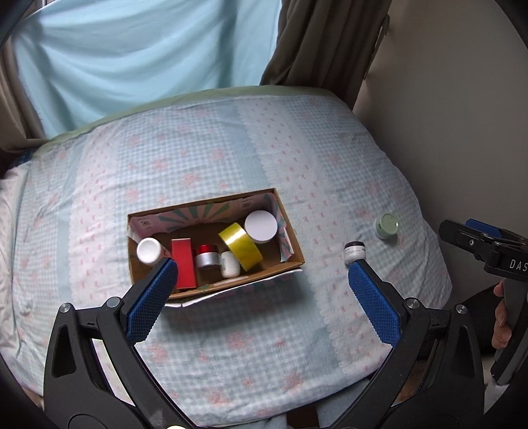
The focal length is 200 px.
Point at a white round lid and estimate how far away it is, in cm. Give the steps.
Location: (260, 226)
Opposite edges: (251, 213), (271, 239)
Span in the image = √((271 − 251)² + (239 − 213)²) = 33 px
Actual span ≈ 7.1 cm
Distance from the camera = focal length × actual span ÷ span in the image = 200 × 7.1 ÷ 33 = 43.0 cm
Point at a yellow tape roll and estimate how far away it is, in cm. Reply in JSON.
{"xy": [240, 244], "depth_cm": 36.1}
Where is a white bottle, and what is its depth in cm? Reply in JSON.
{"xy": [149, 251], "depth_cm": 30.8}
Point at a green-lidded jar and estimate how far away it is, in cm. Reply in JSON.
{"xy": [387, 226], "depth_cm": 48.5}
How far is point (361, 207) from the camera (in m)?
0.55
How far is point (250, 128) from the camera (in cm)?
62.8
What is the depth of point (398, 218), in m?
0.54
